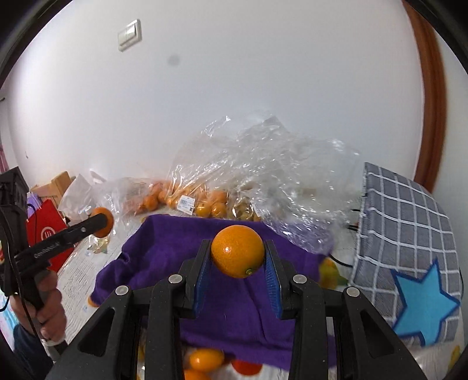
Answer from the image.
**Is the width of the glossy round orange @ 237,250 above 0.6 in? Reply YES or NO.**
YES

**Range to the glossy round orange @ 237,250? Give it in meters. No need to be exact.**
Approximately 0.10 m.

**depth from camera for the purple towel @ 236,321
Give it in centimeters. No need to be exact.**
About 19 cm from the camera.

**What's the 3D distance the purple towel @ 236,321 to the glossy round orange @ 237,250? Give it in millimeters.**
About 159 mm apart.

